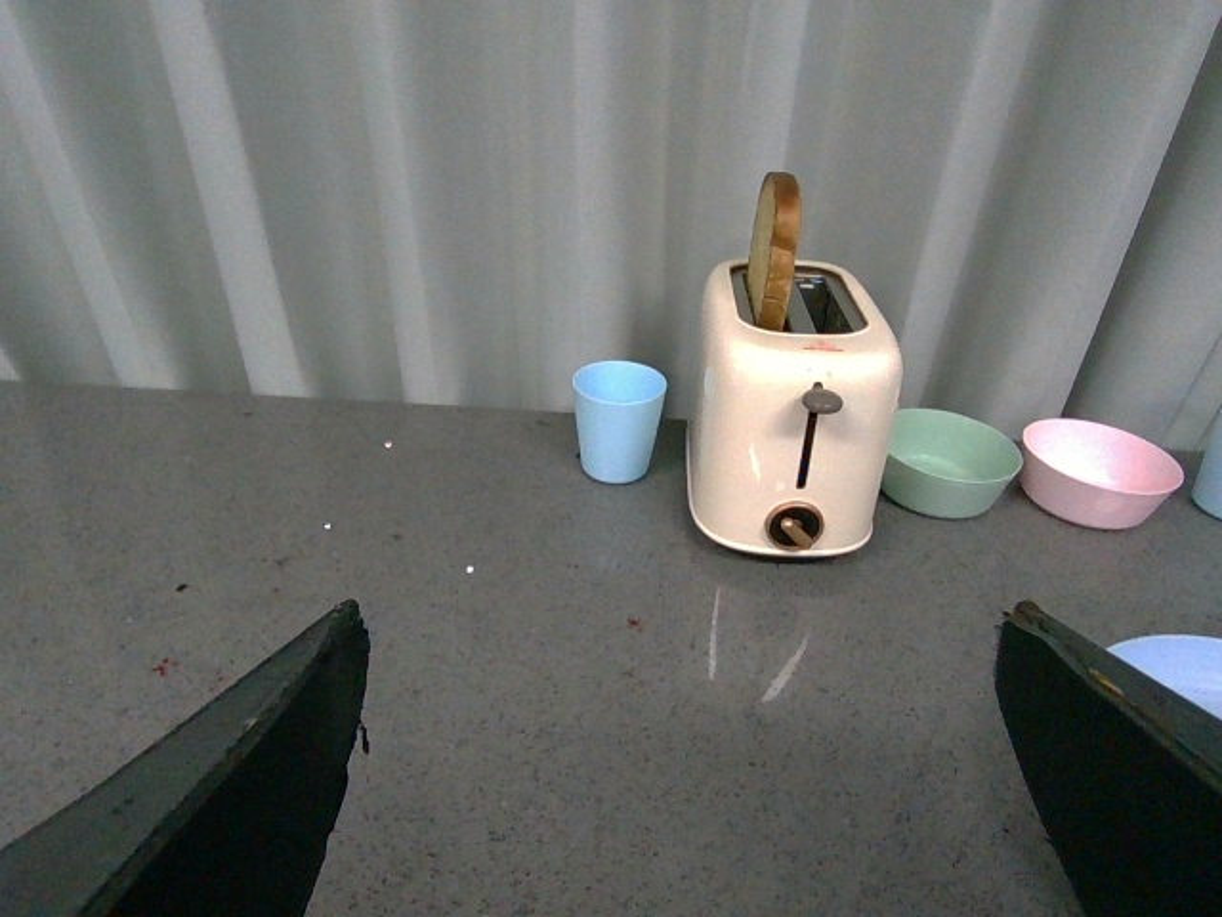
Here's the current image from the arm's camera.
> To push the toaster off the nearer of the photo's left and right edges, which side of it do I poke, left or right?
left
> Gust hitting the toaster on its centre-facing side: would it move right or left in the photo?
right
